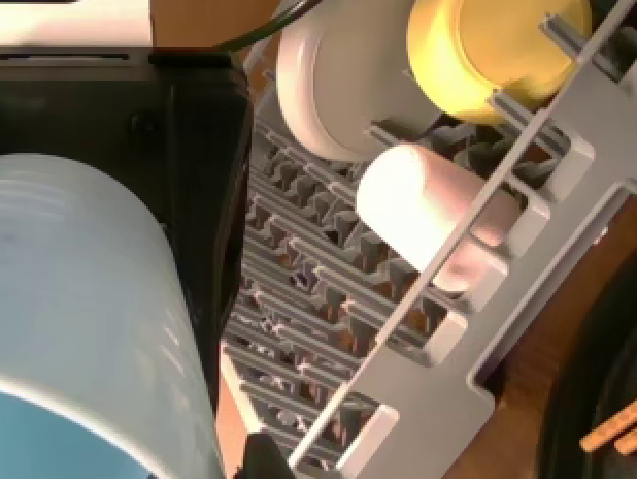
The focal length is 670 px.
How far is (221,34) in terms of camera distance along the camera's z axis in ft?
2.663

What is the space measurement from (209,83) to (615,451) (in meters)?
0.319

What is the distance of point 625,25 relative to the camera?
0.393 meters

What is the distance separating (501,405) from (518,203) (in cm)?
13.2

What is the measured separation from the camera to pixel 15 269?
0.275 feet

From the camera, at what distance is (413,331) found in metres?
0.415

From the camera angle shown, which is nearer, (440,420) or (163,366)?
(163,366)

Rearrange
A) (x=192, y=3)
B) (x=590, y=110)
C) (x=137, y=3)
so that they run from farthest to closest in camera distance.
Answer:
(x=192, y=3)
(x=590, y=110)
(x=137, y=3)

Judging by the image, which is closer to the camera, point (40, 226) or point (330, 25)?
point (40, 226)

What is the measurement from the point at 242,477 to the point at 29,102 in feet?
0.367

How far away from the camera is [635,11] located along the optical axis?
1.278ft

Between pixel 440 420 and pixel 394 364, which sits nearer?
pixel 394 364

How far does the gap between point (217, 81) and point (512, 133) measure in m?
0.391

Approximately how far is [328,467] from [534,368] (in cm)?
14.3

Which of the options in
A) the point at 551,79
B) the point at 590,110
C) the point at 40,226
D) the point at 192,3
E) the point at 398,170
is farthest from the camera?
the point at 192,3

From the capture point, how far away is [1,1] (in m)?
0.147

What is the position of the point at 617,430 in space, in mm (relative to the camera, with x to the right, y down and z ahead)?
(154, 99, 377)

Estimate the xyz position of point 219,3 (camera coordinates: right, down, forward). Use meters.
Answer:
(-0.122, -0.288, 0.800)

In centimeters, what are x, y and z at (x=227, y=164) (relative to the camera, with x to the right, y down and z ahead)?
(-2.1, -1.7, 14.9)

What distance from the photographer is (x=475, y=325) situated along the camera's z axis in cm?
41.5

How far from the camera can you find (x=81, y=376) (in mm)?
65

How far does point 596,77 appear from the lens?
37.9 centimetres

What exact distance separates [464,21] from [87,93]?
1.091 feet
